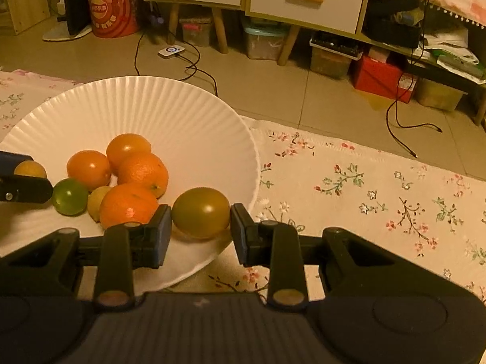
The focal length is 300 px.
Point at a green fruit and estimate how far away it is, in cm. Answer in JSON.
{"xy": [201, 211], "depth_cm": 14.6}
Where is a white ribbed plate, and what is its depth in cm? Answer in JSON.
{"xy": [206, 146], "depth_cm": 24.0}
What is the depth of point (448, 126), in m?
0.799
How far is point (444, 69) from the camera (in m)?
0.717
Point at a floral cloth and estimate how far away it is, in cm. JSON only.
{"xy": [301, 196], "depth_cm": 23.0}
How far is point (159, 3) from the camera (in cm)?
107.8
